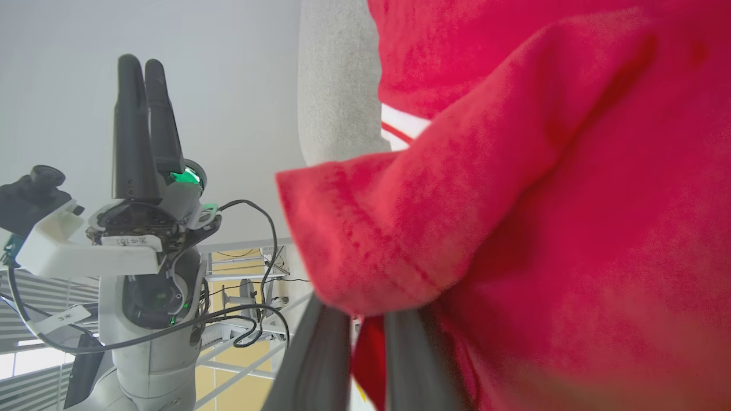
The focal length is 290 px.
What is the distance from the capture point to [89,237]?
167mm

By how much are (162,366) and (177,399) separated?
0.065 meters

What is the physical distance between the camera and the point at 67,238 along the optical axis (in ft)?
0.530

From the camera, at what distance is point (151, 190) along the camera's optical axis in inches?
6.70

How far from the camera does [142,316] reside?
0.656ft

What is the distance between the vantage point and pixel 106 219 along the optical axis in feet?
0.537

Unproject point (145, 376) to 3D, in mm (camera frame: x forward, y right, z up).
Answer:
(230, -186, -145)

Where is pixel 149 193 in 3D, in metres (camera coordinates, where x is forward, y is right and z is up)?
(0.170, -0.132, 0.008)

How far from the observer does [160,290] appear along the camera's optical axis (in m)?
0.197

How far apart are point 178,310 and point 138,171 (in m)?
0.110

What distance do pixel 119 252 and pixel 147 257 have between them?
0.015 metres

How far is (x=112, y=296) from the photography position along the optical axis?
0.192m

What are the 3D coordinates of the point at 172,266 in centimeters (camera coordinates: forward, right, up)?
(19.3, -13.4, -4.3)

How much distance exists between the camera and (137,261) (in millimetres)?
166

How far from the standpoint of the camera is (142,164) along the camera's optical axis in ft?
0.541
